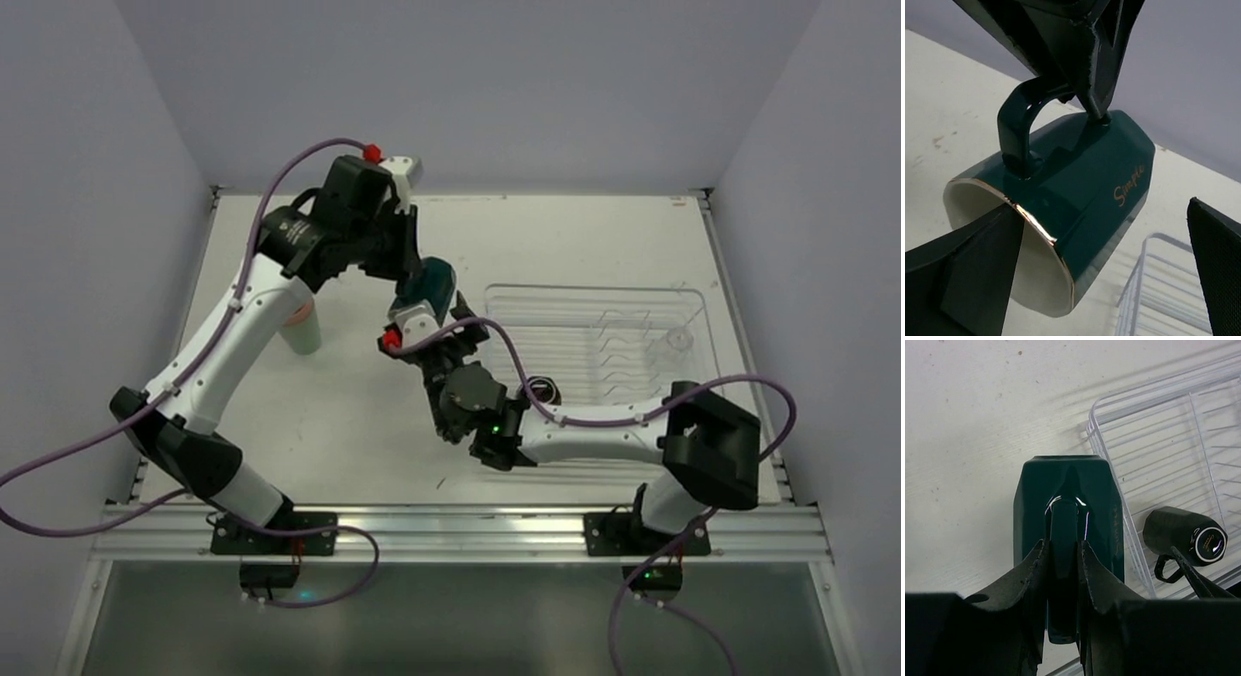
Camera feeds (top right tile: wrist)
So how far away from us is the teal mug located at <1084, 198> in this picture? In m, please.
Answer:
The teal mug located at <1084, 198> sits about 0.147 metres away.
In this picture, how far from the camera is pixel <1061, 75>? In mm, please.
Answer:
Its depth is about 134 millimetres.
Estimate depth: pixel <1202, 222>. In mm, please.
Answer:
123 millimetres from the camera.
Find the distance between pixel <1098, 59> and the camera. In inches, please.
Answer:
It's about 5.1 inches away.
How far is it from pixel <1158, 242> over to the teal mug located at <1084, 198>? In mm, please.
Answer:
About 385 millimetres apart.
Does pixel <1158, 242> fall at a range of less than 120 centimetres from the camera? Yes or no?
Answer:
yes
